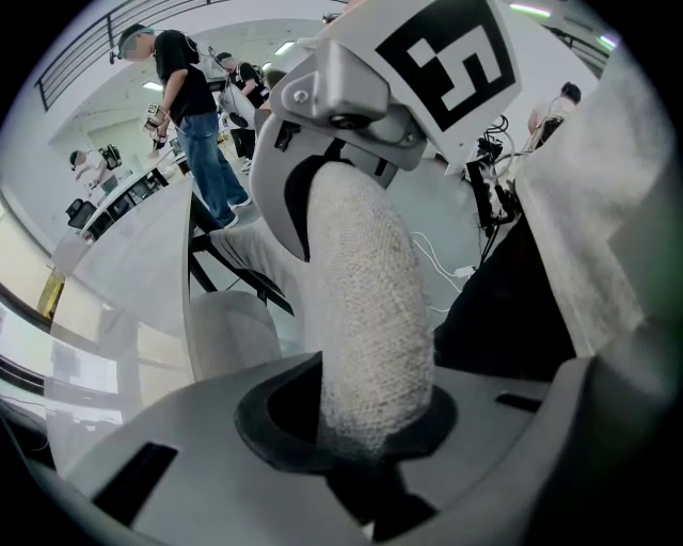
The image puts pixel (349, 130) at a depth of seven centimetres.
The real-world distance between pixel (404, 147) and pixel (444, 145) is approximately three centimetres.
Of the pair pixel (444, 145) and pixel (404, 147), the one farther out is pixel (404, 147).
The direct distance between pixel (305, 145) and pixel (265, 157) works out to two centimetres.
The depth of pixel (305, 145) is seven centimetres.
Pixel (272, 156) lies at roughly seven centimetres from the camera.
